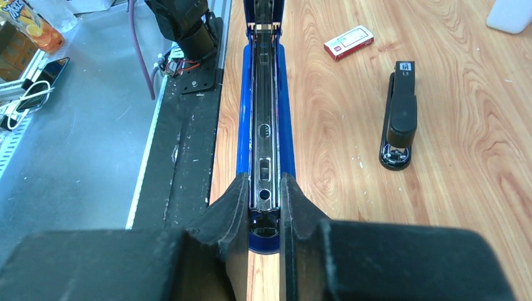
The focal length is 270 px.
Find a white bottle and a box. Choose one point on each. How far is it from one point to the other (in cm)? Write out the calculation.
White bottle: at (61, 21), depth ~ 75.5 cm
Box: at (353, 40), depth ~ 43.5 cm
Offset across the image ~ 74.1 cm
Depth offset = 75.5 - 43.5 = 32.0 cm
Total distance = sqrt(offset across the image**2 + depth offset**2) = sqrt(74.1**2 + 32.0**2) = 80.7 cm
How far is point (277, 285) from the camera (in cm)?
30.9
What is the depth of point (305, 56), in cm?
46.5
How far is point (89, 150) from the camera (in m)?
0.503
